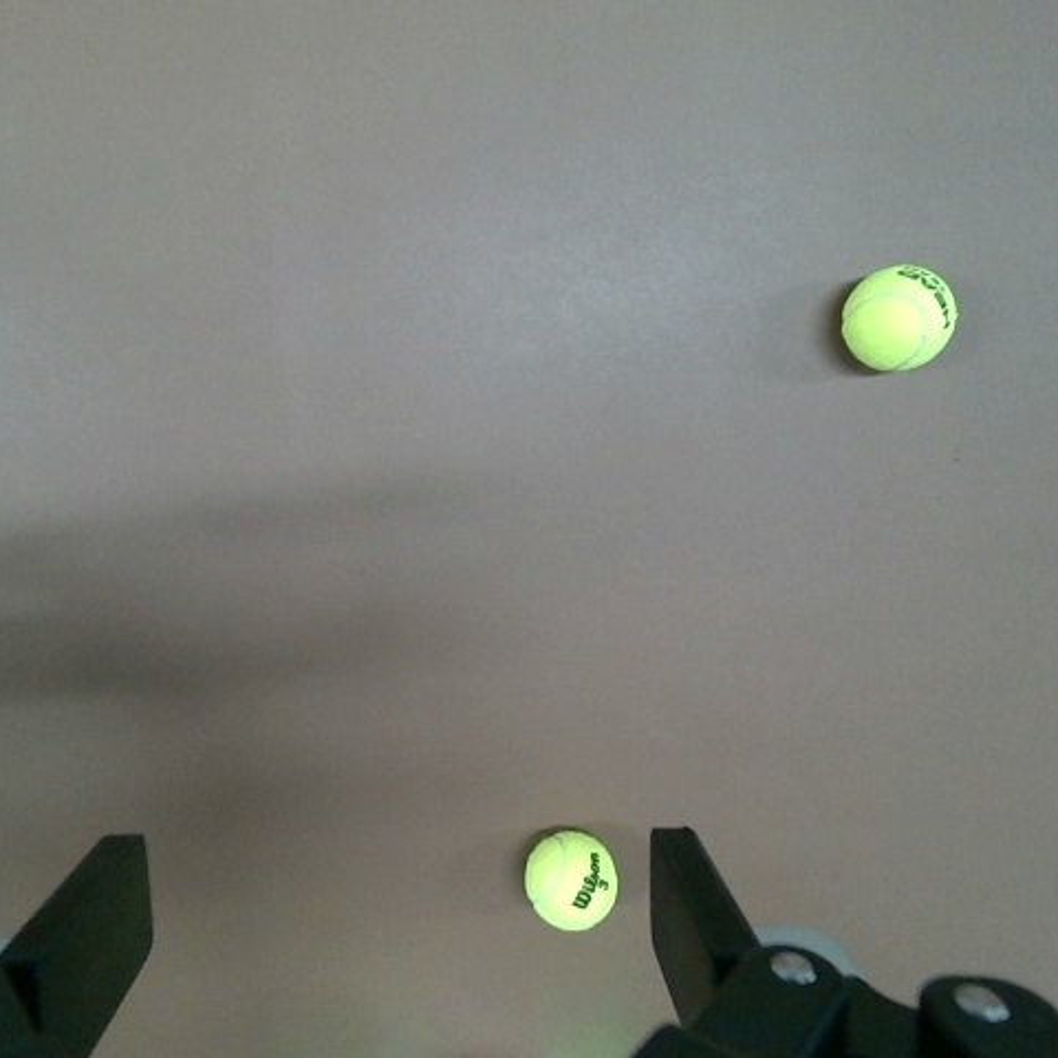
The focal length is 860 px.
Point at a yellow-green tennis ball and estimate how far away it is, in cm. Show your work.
Position in the image: (900, 314)
Edges: (862, 281), (935, 354)
Size in pixels = √((935 - 862)² + (354 - 281)²) = 103 px
Real size ≈ 6.6 cm
Depth = focal length × real size / size in pixels = 860 × 6.6 / 103 = 55.1 cm
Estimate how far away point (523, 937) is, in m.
0.686
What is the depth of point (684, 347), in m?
0.592
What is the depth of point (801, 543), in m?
0.619
